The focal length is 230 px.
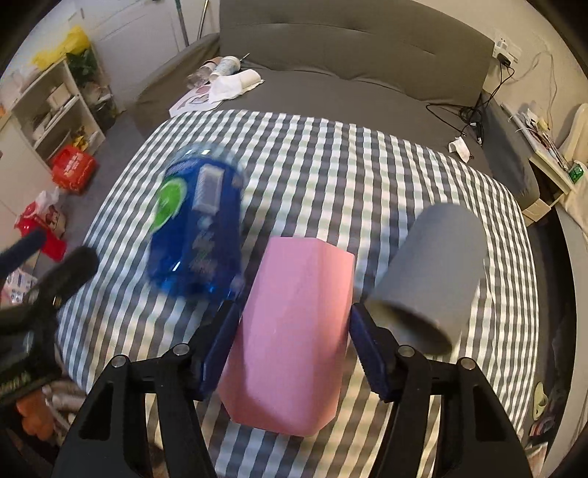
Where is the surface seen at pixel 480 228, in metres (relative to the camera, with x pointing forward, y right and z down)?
(0.126, 0.138, -0.014)

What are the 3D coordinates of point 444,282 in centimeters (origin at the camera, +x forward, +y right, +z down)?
(10.6, 8.4, 2.0)

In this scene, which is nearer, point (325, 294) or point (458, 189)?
point (325, 294)

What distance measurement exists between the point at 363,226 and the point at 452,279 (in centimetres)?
10.1

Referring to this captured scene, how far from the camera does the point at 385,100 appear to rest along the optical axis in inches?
25.48

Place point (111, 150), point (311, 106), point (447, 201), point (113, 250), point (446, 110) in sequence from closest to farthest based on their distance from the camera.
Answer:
point (113, 250) → point (447, 201) → point (311, 106) → point (446, 110) → point (111, 150)

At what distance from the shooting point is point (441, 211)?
137mm

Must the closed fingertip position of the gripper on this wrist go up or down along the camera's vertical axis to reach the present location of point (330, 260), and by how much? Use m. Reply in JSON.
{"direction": "up", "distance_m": 0.030}

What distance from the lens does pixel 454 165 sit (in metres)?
0.235

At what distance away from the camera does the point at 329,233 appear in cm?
19.3

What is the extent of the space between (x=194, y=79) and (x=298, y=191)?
0.858m

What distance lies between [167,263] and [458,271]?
0.560 feet

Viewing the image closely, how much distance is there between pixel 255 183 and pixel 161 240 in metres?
0.119

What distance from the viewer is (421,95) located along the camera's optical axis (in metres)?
0.670

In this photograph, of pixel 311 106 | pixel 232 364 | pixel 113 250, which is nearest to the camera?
pixel 232 364

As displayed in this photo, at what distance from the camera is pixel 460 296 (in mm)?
104

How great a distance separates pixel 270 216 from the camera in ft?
0.653

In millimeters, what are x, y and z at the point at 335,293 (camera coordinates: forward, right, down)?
(107, 20, 22)

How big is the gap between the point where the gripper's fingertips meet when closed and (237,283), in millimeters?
38

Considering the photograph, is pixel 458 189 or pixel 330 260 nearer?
pixel 330 260

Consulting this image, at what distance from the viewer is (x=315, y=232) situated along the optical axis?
0.193 metres

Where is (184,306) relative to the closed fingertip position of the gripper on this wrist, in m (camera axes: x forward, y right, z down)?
(0.034, -0.090, 0.011)

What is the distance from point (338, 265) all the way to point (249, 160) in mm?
168

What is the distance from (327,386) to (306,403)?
1.4 centimetres

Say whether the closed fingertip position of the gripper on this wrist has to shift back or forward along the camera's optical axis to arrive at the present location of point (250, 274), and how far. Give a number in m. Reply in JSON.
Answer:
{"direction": "forward", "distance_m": 0.048}

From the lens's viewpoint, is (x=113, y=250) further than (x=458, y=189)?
No

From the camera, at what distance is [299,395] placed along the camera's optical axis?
8.6 cm
